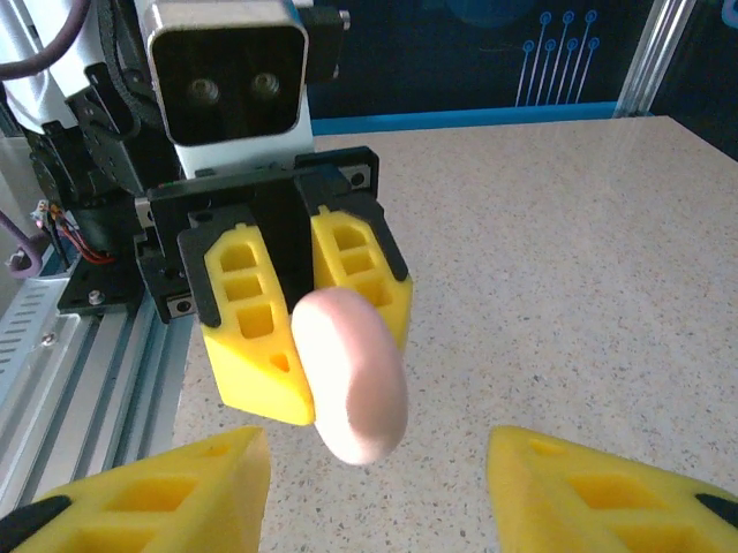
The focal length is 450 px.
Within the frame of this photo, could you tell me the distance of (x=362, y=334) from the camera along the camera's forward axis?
11.0cm

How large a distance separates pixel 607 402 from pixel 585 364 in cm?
3.6

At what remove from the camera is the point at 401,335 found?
139mm

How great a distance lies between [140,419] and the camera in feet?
1.103

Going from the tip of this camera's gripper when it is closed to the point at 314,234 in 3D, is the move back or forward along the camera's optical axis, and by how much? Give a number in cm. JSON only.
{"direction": "forward", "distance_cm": 6.3}

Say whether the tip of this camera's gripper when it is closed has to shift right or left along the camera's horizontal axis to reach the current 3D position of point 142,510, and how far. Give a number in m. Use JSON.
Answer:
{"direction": "left", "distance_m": 0.037}

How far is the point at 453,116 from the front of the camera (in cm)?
75.6

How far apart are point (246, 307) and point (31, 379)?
33.1cm

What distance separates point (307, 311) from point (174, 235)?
7.2cm

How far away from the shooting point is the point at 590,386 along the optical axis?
35.4 centimetres

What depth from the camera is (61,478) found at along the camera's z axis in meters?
0.299

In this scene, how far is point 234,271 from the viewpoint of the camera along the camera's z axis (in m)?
0.138

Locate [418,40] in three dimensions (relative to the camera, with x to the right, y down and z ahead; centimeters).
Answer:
(7.2, -36.7, 68.5)

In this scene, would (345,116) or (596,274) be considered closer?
(596,274)

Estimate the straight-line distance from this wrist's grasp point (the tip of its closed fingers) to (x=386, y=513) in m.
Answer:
0.223

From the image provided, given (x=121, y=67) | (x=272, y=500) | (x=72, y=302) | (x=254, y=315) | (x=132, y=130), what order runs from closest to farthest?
(x=254, y=315)
(x=121, y=67)
(x=132, y=130)
(x=272, y=500)
(x=72, y=302)

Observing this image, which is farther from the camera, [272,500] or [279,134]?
[272,500]

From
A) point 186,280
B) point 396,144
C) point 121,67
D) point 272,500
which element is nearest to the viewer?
point 186,280

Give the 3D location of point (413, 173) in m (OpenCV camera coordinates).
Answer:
(0.056, -0.142, 0.594)

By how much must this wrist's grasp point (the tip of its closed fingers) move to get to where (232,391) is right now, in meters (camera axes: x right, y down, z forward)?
(-0.044, -0.001, 0.044)

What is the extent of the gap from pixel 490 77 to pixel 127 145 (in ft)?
2.126

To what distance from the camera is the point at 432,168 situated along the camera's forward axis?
1.982 feet

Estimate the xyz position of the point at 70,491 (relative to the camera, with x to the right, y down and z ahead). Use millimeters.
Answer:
(-44, 31, 65)

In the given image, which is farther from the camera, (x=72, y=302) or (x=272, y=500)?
(x=72, y=302)

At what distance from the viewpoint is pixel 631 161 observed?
2.037 ft

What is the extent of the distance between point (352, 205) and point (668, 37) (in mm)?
801

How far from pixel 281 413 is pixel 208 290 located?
42 mm
